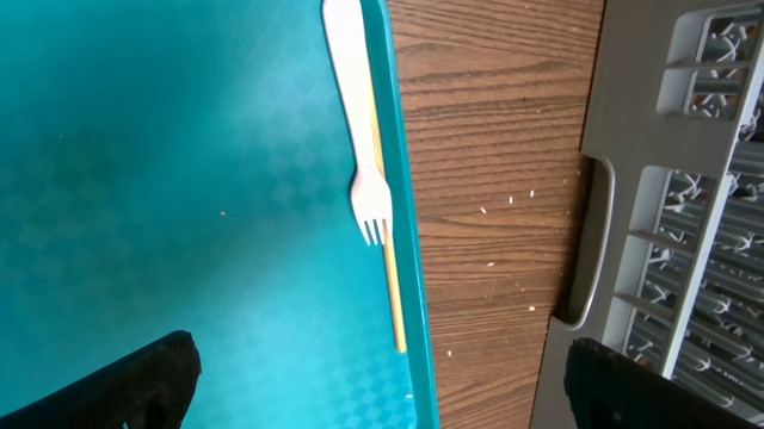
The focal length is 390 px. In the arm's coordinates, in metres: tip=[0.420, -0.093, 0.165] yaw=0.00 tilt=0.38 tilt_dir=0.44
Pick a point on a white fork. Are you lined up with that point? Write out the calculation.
White fork: pixel (343, 36)
Spot straight below the gripper: (293, 194)
Gap right in the image ≈ 0.031 m
Gap up in the image ≈ 0.093 m
Image right, in the arm's axes = (cos(yaw), sin(yaw)) = (cos(0.00), sin(0.00)) = (1.000, 0.000)
Image up, in the arm's axes = (-sin(yaw), cos(yaw)) = (0.000, 1.000)
Move = gap right × image right + gap up × image up = 0.031 × (1.000, 0.000) + 0.093 × (0.000, 1.000) = (0.031, 0.093) m
Goal = tip + move = (0.420, -0.093) + (0.031, 0.093) = (0.451, 0.000) m
Distance to move = √(0.031² + 0.093²) = 0.098 m
Lined up (within 0.02 m)? 0.098 ≥ 0.02, so no
